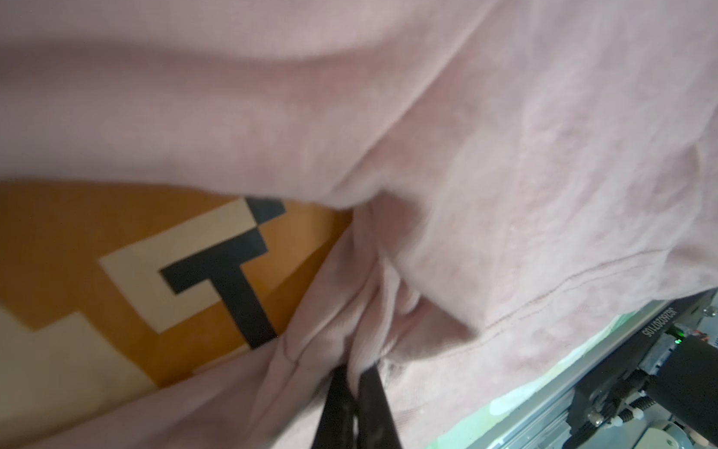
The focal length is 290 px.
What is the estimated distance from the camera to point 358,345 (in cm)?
8.2

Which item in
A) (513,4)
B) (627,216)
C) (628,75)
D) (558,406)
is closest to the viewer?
(513,4)

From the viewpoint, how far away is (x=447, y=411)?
13.2 centimetres

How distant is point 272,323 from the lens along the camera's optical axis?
0.08 meters

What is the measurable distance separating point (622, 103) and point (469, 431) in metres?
0.17

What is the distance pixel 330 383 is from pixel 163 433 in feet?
0.14

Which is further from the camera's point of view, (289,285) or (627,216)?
(627,216)

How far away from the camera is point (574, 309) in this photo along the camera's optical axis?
14.2 centimetres

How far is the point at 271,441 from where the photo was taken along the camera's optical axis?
0.259 feet

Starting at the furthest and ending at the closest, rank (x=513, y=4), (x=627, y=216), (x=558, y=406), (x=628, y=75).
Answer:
(x=558, y=406)
(x=627, y=216)
(x=628, y=75)
(x=513, y=4)

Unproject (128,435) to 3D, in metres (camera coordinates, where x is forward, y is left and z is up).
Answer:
(0.068, 0.052, -0.045)

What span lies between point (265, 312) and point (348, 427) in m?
0.03

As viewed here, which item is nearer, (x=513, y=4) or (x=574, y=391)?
(x=513, y=4)

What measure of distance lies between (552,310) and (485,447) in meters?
0.12

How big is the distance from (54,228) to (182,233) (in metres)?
0.02

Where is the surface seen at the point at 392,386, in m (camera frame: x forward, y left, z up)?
(0.101, -0.011, -0.051)

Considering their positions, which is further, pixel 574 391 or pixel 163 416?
pixel 574 391

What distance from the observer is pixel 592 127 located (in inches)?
3.05

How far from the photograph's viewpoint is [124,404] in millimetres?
68

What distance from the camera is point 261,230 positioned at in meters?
0.07

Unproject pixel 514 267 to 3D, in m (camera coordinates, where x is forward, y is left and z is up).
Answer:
(0.098, -0.052, -0.013)

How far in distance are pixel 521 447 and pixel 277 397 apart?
242 millimetres

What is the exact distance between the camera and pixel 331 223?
74 mm
